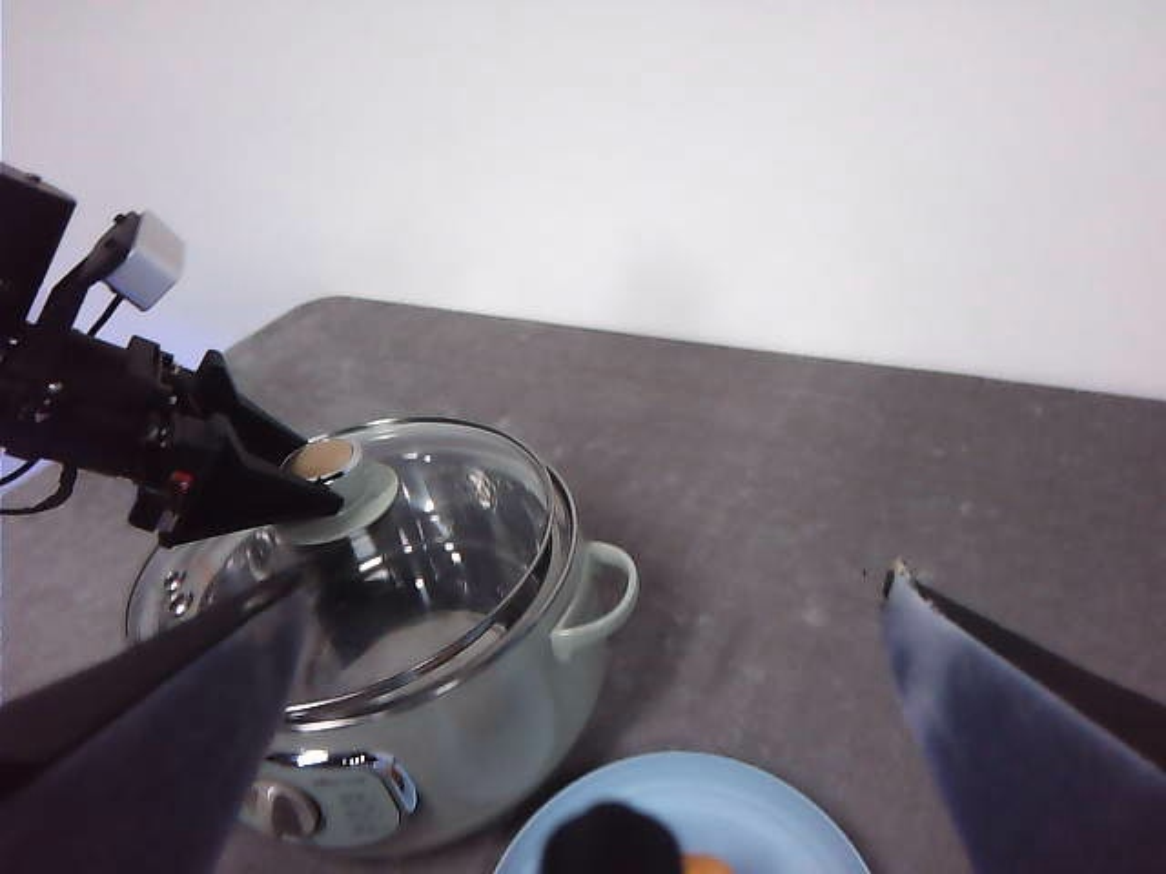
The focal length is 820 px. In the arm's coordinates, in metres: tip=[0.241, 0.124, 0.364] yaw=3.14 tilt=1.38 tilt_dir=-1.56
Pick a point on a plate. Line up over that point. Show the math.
Plate: at (731, 811)
Going straight down, the gripper lands: below the picture
Error right in the picture: about 0.052 m
Error up in the picture: about 0.177 m
Picture right, in the arm's axes = (cos(yaw), sin(yaw)) = (cos(3.14), sin(3.14)) = (-1.000, 0.002)
Picture up, in the arm's axes = (-sin(yaw), cos(yaw)) = (-0.002, -1.000)
Move = error right * picture right + error up * picture up = 0.052 * (-1.000, 0.002) + 0.177 * (-0.002, -1.000) = (-0.052, -0.177) m
Target = tip + move = (0.241, 0.124) + (-0.052, -0.177) = (0.189, -0.053) m
Distance to move = sqrt((-0.052)^2 + (-0.177)^2) = 0.184 m
Lined up before the move (within 0.02 m)? 0.184 >= 0.02, so no
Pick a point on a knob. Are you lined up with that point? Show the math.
Knob: at (281, 809)
Going straight down, the gripper lands: below the picture
Error right in the picture: about -0.170 m
Error up in the picture: about 0.142 m
Picture right, in the arm's axes = (cos(yaw), sin(yaw)) = (cos(3.14), sin(3.14)) = (-1.000, 0.002)
Picture up, in the arm's axes = (-sin(yaw), cos(yaw)) = (-0.002, -1.000)
Move = error right * picture right + error up * picture up = -0.170 * (-1.000, 0.002) + 0.142 * (-0.002, -1.000) = (0.170, -0.142) m
Target = tip + move = (0.241, 0.124) + (0.170, -0.142) = (0.411, -0.018) m
Distance to move = sqrt(0.170^2 + (-0.142)^2) = 0.222 m
Lined up (within 0.02 m)? 0.222 >= 0.02, so no
